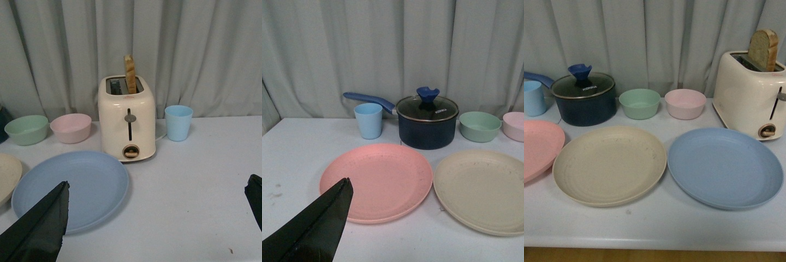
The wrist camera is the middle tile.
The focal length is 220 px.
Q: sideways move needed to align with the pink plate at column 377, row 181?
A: Just about 9.1 centimetres left.
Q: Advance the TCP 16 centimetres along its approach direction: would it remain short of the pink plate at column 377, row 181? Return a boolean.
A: True
